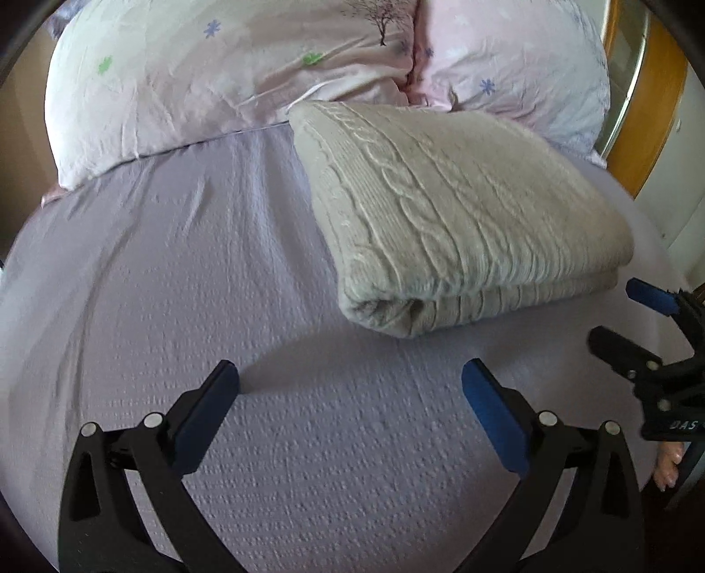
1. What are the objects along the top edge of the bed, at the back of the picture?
They are pillows in pale, patterned covers.
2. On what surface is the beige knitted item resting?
The beige knitted item is resting on a bed covered with a greyish-purple sheet.
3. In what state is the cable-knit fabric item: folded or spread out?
The cable-knit fabric item is folded.
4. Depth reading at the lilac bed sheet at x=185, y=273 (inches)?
The depth is 5.5 in.
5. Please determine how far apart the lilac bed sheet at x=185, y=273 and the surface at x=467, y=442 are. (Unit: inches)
Around 6.8 in, point to point.
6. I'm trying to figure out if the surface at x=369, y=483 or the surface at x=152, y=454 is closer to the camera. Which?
The surface at x=152, y=454 is closer.
